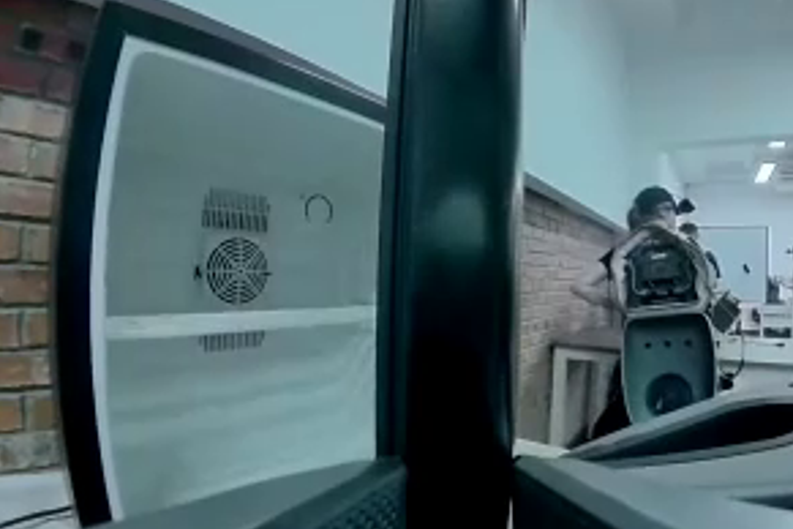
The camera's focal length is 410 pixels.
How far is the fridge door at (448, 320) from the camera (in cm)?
10.2
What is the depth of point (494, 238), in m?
0.10
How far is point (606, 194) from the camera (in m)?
2.33
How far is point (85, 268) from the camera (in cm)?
20.0
